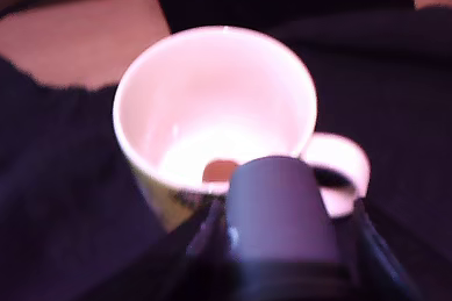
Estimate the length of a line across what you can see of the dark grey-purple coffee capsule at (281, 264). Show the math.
Real size ≈ 2.2 cm
Edge pixels: (226, 264), (344, 264)
Size in pixels = 344 − 226 = 118 px
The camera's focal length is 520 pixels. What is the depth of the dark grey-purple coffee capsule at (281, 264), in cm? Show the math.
Distance from the camera = focal length × real size ÷ size in pixels = 520 × 2.2 ÷ 118 = 9.7 cm
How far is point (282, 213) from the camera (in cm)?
10.6
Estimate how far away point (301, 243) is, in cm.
9.9
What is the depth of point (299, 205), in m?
0.11
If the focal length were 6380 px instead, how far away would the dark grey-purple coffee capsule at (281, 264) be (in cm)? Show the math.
Distance from the camera = focal length × real size ÷ size in pixels = 6380 × 2.2 ÷ 118 = 118.9 cm
